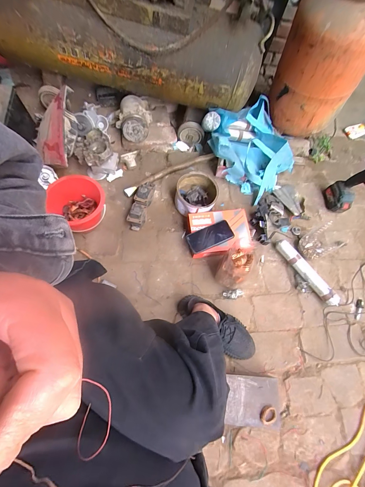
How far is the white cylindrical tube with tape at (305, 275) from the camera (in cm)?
85.0
